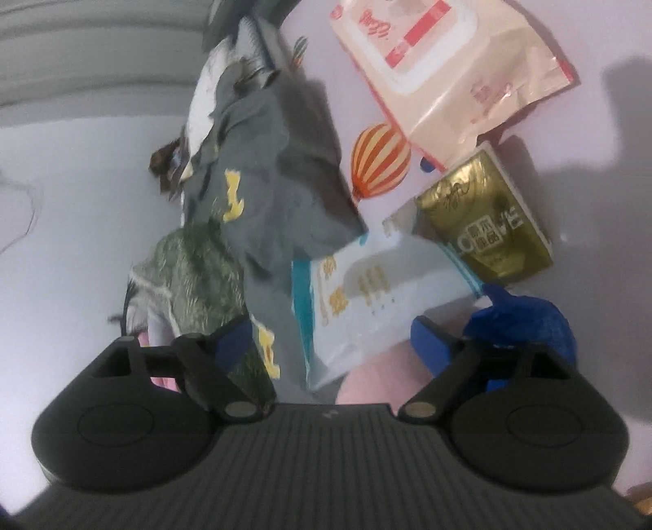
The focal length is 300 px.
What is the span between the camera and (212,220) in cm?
54.4

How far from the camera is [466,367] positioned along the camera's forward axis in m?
0.072

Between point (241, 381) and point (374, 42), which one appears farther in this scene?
point (241, 381)

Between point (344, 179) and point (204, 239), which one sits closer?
point (344, 179)

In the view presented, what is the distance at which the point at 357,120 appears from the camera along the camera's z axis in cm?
22.8

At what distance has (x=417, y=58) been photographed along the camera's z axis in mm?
147

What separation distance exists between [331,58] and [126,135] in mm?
2492

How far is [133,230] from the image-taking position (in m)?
2.213

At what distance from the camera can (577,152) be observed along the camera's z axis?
0.115 meters

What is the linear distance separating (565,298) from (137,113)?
259.8 cm

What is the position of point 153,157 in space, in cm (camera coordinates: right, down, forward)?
(-158.2, -84.3, 228.3)

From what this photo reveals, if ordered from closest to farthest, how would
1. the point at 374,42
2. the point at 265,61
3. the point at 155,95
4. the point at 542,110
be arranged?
the point at 542,110, the point at 374,42, the point at 265,61, the point at 155,95

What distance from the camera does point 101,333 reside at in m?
1.789

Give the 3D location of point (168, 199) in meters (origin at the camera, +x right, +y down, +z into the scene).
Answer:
(-1.490, -0.490, 2.468)

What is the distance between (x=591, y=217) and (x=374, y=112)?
168mm

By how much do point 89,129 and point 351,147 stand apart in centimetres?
253.7

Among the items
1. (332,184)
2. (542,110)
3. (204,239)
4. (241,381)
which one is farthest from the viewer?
(204,239)

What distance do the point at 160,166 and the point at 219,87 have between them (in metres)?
2.457

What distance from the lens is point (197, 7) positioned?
1.349 meters

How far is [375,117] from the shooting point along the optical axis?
0.214m

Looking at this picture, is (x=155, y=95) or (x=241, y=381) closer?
(x=241, y=381)

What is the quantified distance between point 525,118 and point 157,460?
0.203 m

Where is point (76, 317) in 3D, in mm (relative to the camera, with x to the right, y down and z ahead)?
(-1962, 495, 1692)
